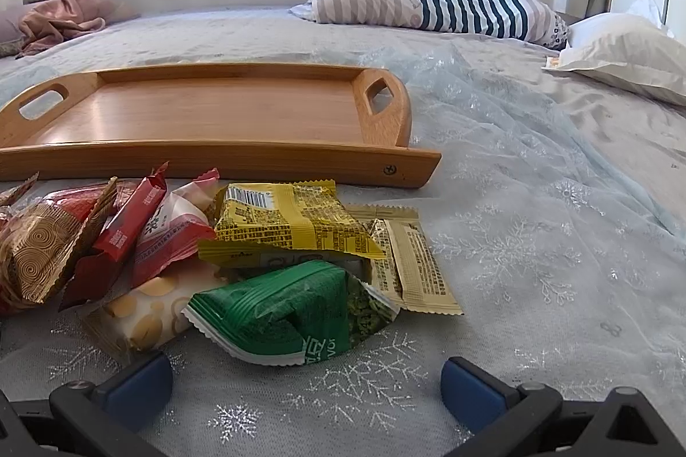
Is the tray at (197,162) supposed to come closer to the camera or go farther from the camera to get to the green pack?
closer
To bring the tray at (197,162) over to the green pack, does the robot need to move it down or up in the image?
down
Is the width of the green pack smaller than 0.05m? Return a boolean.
true
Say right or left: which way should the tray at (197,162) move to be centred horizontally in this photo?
right
